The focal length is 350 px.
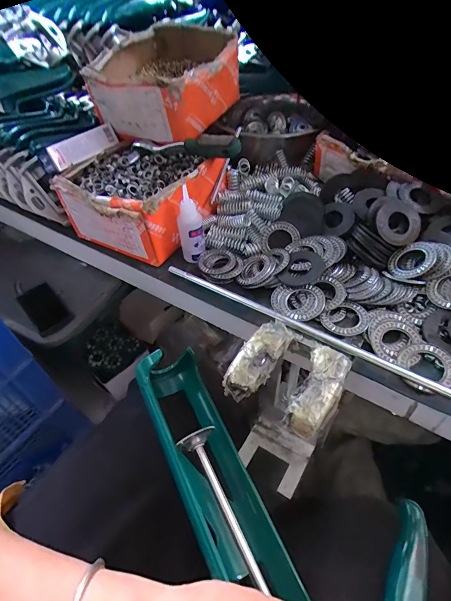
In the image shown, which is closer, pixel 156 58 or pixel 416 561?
pixel 416 561

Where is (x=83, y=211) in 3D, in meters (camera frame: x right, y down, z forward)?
(-0.150, -0.094, 0.370)

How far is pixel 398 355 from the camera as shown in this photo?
27.9 centimetres

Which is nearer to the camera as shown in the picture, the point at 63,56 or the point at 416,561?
the point at 416,561

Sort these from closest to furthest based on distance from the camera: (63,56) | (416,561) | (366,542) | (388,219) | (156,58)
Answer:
(416,561) → (366,542) → (388,219) → (156,58) → (63,56)

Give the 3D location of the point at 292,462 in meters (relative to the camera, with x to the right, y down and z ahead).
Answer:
(0.067, 0.163, 0.350)

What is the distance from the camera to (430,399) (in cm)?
25.8

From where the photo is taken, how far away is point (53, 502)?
0.316m

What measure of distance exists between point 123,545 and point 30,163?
41.1 centimetres

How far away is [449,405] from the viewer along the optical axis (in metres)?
0.252

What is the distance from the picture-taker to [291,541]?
31.8cm

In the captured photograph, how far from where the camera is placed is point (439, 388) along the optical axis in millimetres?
259

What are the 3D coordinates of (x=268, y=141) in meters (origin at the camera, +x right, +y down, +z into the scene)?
(0.056, -0.210, 0.463)

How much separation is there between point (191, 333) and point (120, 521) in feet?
1.614

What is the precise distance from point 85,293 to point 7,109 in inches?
18.76

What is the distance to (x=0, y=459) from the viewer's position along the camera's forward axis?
2.251 ft

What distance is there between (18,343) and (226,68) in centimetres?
54.6

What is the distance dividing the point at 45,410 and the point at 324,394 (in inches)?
26.16

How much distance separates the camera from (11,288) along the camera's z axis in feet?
3.229

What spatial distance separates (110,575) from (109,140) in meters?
0.436

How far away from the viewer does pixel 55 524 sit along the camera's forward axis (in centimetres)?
30.4

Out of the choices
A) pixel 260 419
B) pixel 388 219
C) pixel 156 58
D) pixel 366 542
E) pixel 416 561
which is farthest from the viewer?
pixel 156 58

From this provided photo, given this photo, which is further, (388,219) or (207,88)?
(207,88)
